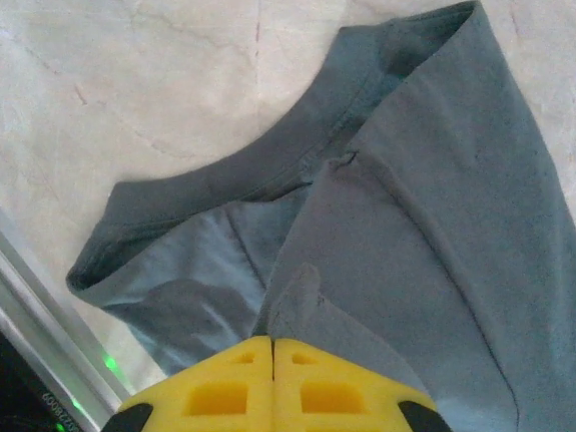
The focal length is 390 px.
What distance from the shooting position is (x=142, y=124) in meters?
0.220

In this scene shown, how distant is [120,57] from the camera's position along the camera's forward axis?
212 mm

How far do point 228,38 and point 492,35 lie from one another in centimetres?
14.2

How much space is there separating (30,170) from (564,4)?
31.4cm

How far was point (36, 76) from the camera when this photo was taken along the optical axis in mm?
212

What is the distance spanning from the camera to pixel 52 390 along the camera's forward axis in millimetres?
252

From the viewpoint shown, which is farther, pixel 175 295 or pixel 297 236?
pixel 175 295

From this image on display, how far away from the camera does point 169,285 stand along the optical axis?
0.746ft

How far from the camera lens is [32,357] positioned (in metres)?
0.246

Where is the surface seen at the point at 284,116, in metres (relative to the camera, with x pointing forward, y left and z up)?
(0.221, 0.002, 0.056)

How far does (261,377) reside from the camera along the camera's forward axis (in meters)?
0.071

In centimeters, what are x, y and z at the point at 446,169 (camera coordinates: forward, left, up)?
(21.7, -8.6, 2.5)

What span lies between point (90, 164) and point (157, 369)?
0.438 feet

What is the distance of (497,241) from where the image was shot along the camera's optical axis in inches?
8.81

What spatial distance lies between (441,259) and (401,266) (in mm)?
23

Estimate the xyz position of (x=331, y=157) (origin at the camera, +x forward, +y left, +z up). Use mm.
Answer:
(222, -24, 33)

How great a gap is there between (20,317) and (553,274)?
324mm

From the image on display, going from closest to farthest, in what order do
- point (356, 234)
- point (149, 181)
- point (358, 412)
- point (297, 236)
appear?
1. point (358, 412)
2. point (297, 236)
3. point (356, 234)
4. point (149, 181)

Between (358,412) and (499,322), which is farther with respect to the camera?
(499,322)

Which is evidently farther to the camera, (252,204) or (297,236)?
(252,204)

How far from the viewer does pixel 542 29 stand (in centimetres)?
21.9

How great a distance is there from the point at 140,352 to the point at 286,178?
145 millimetres

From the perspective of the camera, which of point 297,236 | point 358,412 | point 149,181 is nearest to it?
point 358,412
